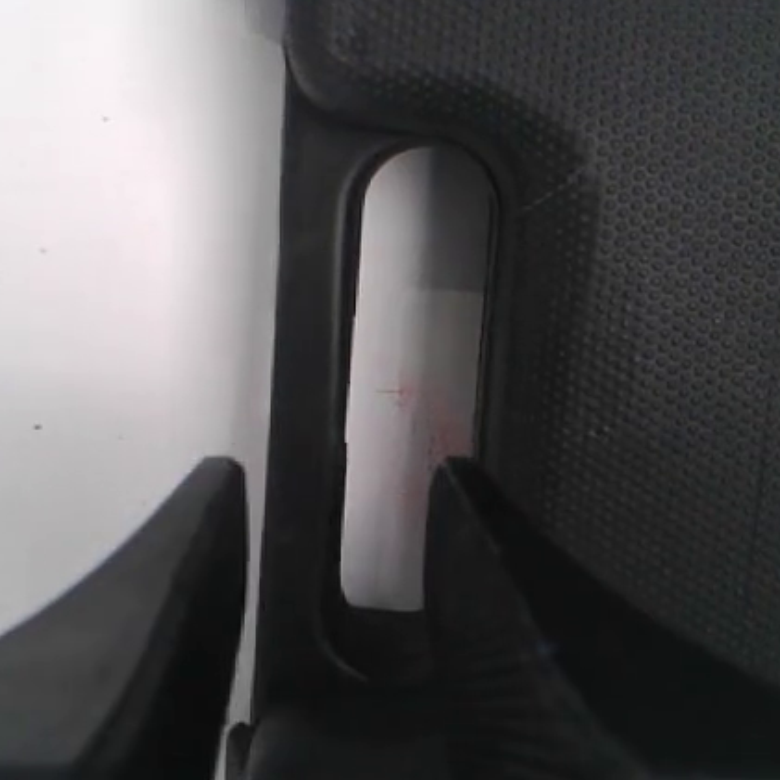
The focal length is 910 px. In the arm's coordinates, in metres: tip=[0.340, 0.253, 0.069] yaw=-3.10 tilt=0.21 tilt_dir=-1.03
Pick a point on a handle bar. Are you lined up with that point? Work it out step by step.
Handle bar: pixel (302, 334)
Spot straight below the gripper: (355, 459)
Error right in the image ~ -0.010 m
Error up in the image ~ 0.022 m
Image right, in the arm's axes = (cos(yaw), sin(yaw)) = (cos(-3.10), sin(-3.10)) = (-0.999, -0.042)
Image up, in the arm's axes = (-sin(yaw), cos(yaw)) = (0.042, -0.999)
Move = error right * image right + error up * image up = -0.010 * (-0.999, -0.042) + 0.022 * (0.042, -0.999) = (0.011, -0.022) m
Goal = tip + move = (0.340, 0.253) + (0.011, -0.022) = (0.351, 0.231) m
Distance to move = sqrt(0.011**2 + (-0.022)**2) = 0.025 m
Lined up (within 0.02 m)? 0.025 >= 0.02, so no
